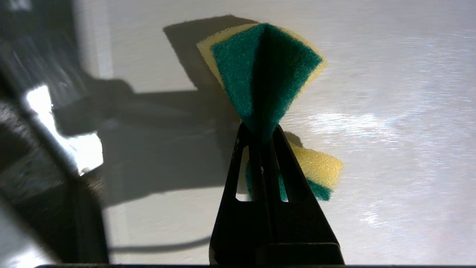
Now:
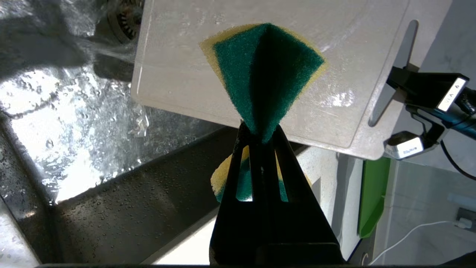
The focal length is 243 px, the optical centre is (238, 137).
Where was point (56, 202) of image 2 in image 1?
[80, 172]
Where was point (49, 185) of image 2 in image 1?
[70, 155]
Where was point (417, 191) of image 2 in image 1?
out of view
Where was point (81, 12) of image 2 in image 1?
out of view
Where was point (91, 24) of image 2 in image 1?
out of view
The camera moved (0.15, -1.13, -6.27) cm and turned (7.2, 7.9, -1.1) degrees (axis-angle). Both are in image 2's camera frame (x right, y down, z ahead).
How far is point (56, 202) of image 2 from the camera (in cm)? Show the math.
In image 1: (80, 172)
Lens distortion: small
Corrected for the turn = (80, 172) rotated by (-7.2, -7.9, 1.1) degrees = (21, 206)
Shift in x = 21 - 56 = -35 px
Pixels from centre = 21 - 238 = -217 px
Depth = (focal length × move right - pixels from centre × move ahead) / shift = (243 × 0.15 - (-217) × (-6.27)) / (-35) = (36.45 - 1360.59) / (-35) = -1324.14 / (-35) = 37.8 cm
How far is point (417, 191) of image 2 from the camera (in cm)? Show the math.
In image 1: out of view, so can't triangulate
Depth ≈ 96.0 cm
